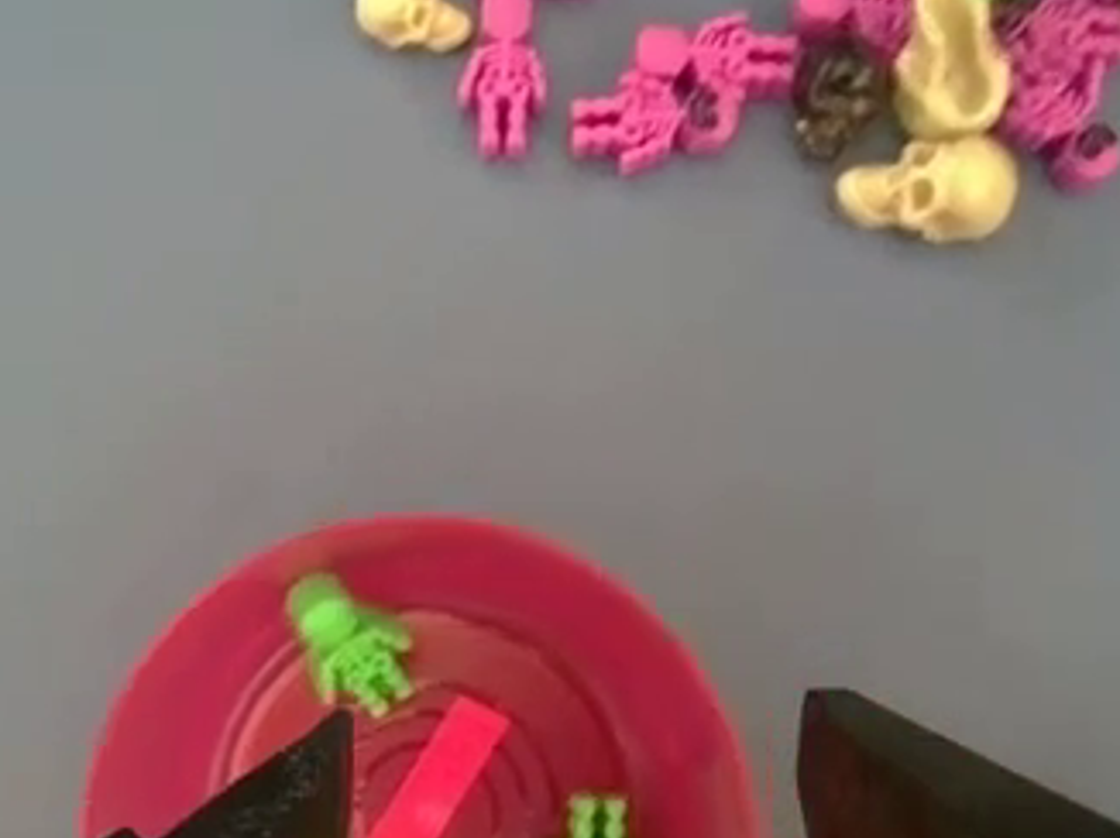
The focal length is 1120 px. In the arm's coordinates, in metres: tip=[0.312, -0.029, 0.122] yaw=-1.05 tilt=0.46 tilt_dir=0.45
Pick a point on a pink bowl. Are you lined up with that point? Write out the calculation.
Pink bowl: at (692, 777)
Going straight down, the gripper lands at: (478, 709)
Offset right in the image ≈ 0.038 m
Offset up in the image ≈ -0.012 m
Image right, in the arm's axes = (cos(yaw), sin(yaw)) = (cos(-1.05), sin(-1.05)) = (0.498, -0.867)
Image up, in the arm's axes = (-sin(yaw), cos(yaw)) = (0.867, 0.498)
Move = offset right × image right + offset up × image up = 0.038 × (0.498, -0.867) + (-0.012) × (0.867, 0.498) = (0.009, -0.039) m
Target = tip + move = (0.312, -0.029) + (0.009, -0.039) = (0.321, -0.068) m
Distance to move = √(0.009² + (-0.039)²) = 0.040 m
Lined up (within 0.02 m)? 0.040 ≥ 0.02, so no
